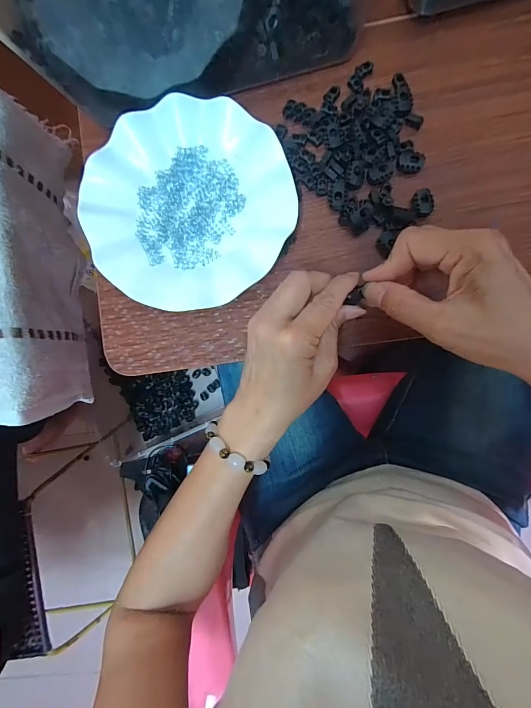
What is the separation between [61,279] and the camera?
45.9 centimetres

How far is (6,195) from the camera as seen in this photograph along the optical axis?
0.37 metres

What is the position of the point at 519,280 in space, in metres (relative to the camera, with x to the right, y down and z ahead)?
(0.148, -0.043, 0.198)

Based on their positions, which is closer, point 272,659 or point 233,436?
point 272,659

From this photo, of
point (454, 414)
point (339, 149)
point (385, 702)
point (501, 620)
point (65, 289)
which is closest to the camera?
point (385, 702)

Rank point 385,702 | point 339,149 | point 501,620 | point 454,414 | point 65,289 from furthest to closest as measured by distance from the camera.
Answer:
1. point 65,289
2. point 454,414
3. point 339,149
4. point 501,620
5. point 385,702

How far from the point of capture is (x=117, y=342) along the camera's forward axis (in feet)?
1.06

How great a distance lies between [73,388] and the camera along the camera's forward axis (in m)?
0.45

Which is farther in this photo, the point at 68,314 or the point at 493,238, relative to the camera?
the point at 68,314

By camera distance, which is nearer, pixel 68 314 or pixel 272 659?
pixel 272 659

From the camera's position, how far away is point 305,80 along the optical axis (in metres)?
0.32

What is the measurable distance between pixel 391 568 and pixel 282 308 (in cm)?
19.3

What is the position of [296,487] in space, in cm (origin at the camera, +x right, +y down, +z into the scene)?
(3.8, 16.0, 40.7)

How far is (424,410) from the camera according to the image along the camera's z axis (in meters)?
0.44

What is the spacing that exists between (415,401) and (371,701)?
1.079 ft

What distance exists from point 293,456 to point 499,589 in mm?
233

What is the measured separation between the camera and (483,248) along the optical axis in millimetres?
194

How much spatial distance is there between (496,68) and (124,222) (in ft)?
1.18

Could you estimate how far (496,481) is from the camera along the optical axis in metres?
0.40

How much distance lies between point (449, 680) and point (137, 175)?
0.41 metres

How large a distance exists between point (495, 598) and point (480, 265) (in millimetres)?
201

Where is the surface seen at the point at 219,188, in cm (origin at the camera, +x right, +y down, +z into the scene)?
(-4.2, -15.1, 30.9)

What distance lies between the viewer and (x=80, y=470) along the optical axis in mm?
813
